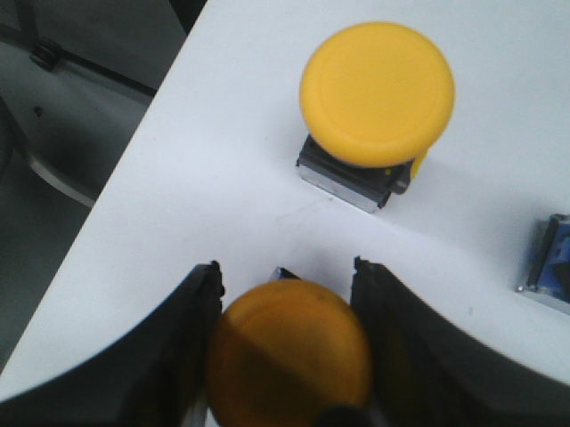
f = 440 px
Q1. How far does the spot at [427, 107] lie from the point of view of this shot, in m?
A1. about 0.106 m

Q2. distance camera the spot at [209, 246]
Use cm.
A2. about 17.9 cm

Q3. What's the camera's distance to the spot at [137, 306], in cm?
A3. about 17.6 cm

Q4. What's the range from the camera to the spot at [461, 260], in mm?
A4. about 171 mm

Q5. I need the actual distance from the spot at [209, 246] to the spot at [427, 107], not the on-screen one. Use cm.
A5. about 10.7 cm

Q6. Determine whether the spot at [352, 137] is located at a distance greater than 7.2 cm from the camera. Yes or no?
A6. yes

